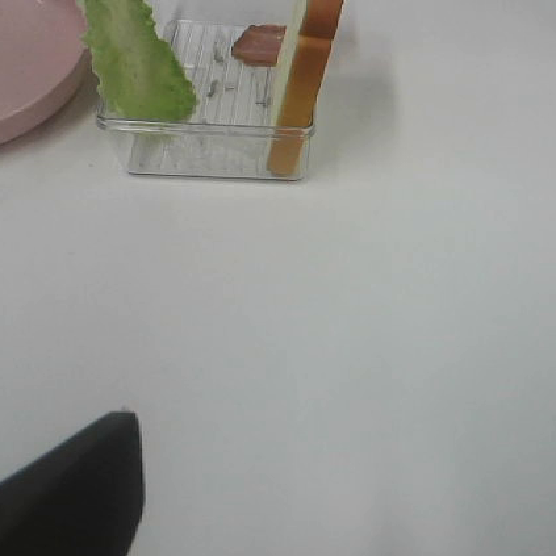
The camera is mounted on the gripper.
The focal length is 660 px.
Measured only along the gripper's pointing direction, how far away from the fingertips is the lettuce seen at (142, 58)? ~38.6 cm.
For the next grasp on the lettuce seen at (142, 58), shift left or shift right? Left.
